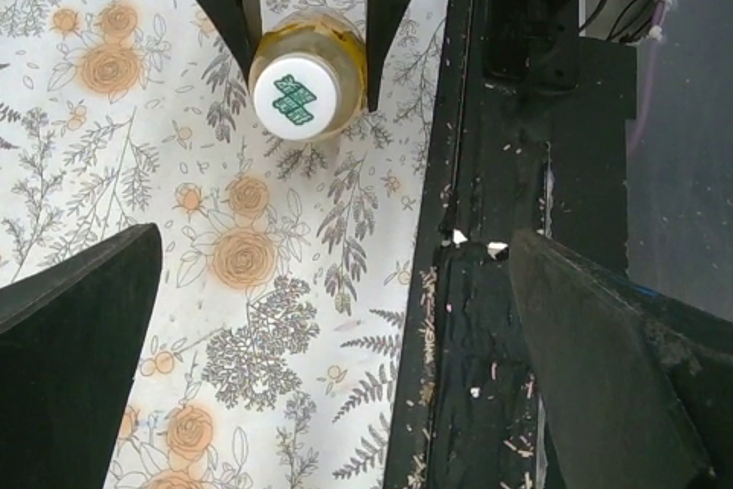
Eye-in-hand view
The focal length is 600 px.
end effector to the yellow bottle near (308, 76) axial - 7 cm
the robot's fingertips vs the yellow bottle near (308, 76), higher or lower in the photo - lower
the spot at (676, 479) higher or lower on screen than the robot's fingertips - lower
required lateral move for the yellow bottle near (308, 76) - left
